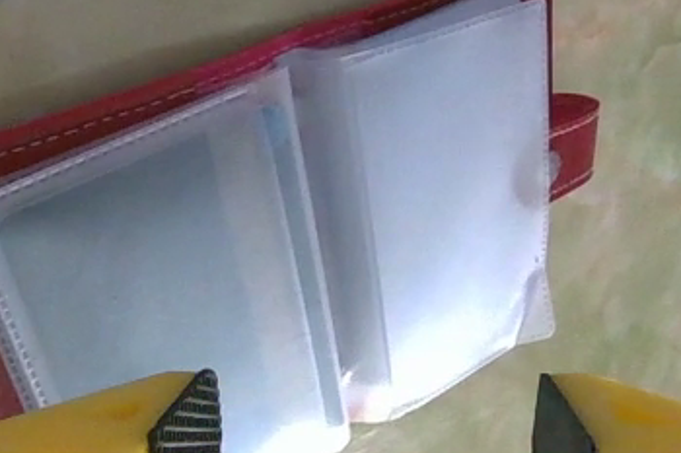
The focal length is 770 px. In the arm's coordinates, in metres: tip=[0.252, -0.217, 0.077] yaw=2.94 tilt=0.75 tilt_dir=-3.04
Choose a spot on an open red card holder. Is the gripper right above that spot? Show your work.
Open red card holder: pixel (230, 242)
Spot straight below the gripper: (178, 226)
Error right in the image: about 0.009 m
Error up in the image: about -0.006 m
Image right, in the arm's axes = (cos(yaw), sin(yaw)) = (cos(2.94), sin(2.94)) = (-0.980, 0.200)
Image up, in the arm's axes = (-sin(yaw), cos(yaw)) = (-0.200, -0.980)
Move = error right * image right + error up * image up = 0.009 * (-0.980, 0.200) + (-0.006) * (-0.200, -0.980) = (-0.008, 0.008) m
New position = tip + move = (0.252, -0.217) + (-0.008, 0.008) = (0.244, -0.209) m
Distance to move = sqrt((-0.008)^2 + 0.008^2) = 0.011 m
Lined up (within 0.02 m)? 0.011 < 0.02, so yes
